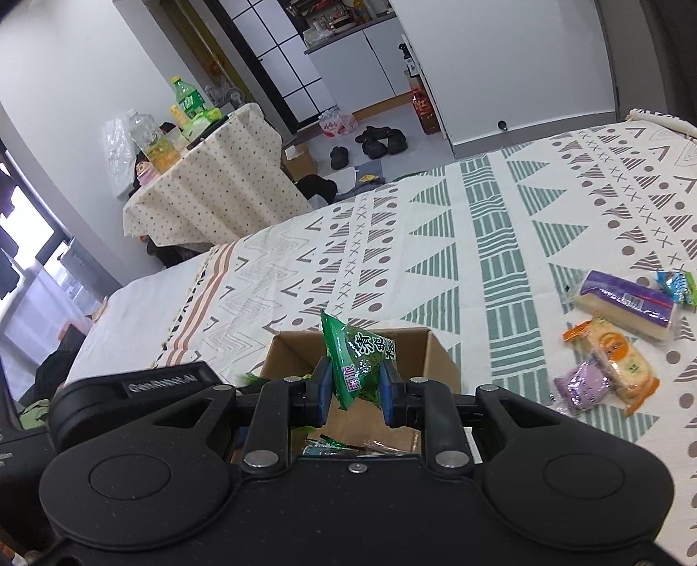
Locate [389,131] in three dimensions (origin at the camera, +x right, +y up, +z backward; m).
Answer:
(0.185, 0.894, -1.718)

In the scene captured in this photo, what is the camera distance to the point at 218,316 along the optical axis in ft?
1.91

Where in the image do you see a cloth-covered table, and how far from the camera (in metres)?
[209, 191], 0.801 metres

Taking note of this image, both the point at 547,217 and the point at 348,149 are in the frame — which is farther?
the point at 348,149

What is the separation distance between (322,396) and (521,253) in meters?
0.34

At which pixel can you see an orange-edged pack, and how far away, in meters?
(618, 353), 0.201 meters

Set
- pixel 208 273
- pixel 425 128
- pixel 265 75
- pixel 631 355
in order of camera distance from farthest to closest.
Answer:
pixel 265 75
pixel 425 128
pixel 208 273
pixel 631 355

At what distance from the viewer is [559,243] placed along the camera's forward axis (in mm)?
328

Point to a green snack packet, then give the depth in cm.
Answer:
[355, 361], 12.7 cm

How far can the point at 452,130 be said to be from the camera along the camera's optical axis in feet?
4.48

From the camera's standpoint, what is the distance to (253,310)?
530 millimetres

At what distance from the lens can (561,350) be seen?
252 millimetres

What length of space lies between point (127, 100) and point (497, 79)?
6.201ft

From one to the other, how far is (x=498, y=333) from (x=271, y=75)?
3.31 meters

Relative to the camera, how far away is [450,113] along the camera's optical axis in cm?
129.9

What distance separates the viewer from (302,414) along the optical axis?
89mm

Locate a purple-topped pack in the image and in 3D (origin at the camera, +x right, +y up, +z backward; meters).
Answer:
(625, 300), at (0.243, -0.013, -0.219)

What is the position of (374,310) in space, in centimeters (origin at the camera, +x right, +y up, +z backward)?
(2.1, -2.9, -39.8)

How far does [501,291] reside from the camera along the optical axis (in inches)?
13.05

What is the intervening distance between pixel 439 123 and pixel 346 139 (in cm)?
84.2

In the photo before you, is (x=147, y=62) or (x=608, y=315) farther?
(x=147, y=62)
